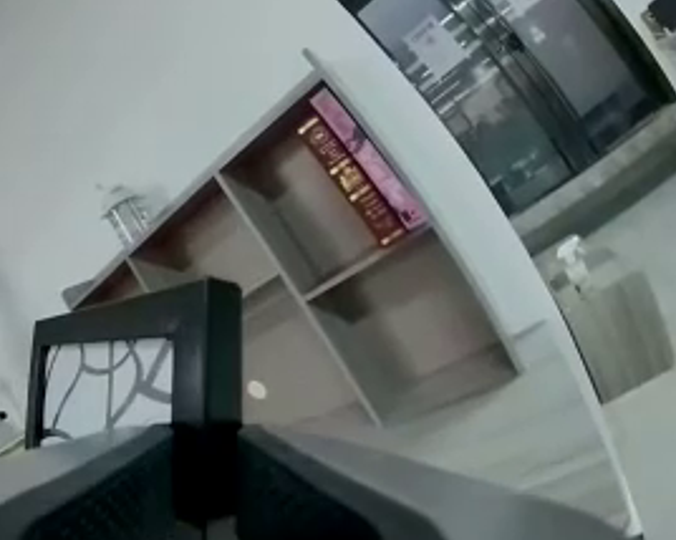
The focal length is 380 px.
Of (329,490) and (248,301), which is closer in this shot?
(329,490)

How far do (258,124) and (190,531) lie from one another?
23.36 inches

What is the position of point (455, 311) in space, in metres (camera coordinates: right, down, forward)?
(0.215, 0.076, 0.727)

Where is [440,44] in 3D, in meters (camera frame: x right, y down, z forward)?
(0.866, -1.679, 2.753)

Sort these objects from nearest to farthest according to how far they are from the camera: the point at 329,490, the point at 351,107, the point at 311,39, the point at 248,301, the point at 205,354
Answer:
the point at 329,490 → the point at 205,354 → the point at 351,107 → the point at 311,39 → the point at 248,301

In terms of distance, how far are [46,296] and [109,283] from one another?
465 mm

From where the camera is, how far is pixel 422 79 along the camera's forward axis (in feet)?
9.361

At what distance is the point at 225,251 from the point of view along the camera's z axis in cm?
81.7

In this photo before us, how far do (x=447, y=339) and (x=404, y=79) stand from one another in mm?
470

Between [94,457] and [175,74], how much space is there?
861 mm

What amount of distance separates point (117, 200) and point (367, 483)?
0.830 meters

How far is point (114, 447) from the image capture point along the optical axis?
3.21 inches

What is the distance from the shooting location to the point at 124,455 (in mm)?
79

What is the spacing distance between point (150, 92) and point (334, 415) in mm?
846

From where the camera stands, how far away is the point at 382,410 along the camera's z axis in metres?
0.703

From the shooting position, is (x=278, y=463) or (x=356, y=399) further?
(x=356, y=399)

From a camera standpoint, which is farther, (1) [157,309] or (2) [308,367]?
(2) [308,367]

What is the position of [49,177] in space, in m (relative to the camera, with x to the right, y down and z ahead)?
(-0.854, -0.281, 0.902)

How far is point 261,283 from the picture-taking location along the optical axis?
67.0cm

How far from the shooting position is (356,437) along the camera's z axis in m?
0.688

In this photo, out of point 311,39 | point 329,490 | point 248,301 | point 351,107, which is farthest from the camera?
point 248,301

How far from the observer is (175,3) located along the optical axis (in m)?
0.677

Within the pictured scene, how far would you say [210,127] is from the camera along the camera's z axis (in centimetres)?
74.3
